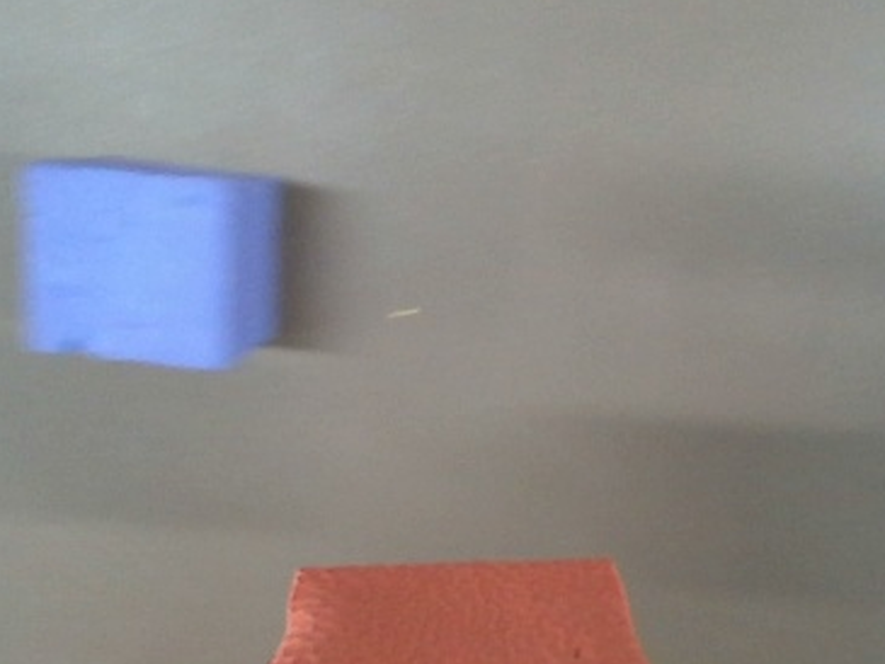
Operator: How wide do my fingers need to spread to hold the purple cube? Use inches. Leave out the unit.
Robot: 3.1
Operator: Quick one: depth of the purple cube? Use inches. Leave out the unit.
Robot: 10.9
